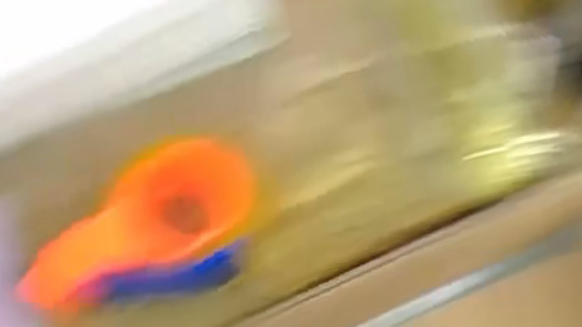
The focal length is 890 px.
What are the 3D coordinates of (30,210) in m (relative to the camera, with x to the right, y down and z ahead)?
(-0.211, 0.038, 0.741)

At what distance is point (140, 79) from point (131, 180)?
0.074m

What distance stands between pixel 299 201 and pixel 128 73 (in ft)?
0.509

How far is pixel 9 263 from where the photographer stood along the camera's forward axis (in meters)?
0.737

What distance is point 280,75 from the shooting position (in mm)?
688

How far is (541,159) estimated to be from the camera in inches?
27.38

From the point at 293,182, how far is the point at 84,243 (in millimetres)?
161

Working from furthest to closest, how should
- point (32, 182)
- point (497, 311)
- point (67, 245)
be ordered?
point (497, 311), point (32, 182), point (67, 245)

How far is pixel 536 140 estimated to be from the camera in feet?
2.290

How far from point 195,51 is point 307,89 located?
89mm

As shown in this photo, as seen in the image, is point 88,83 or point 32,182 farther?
point 32,182

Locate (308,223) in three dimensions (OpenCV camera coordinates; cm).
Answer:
(1.4, 4.6, 68.0)

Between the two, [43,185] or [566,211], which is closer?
[566,211]

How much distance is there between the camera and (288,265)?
2.315ft

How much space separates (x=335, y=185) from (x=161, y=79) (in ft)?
0.498

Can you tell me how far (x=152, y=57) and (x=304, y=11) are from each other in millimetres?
119

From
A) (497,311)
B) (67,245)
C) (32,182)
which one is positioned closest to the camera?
(67,245)

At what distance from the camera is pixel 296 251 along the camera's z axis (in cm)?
69.3

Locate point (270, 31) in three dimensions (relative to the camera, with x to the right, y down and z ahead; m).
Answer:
(-0.015, -0.100, 0.681)

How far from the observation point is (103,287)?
634 millimetres

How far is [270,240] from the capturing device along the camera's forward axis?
2.237 ft

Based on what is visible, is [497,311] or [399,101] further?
[497,311]

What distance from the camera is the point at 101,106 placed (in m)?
0.655
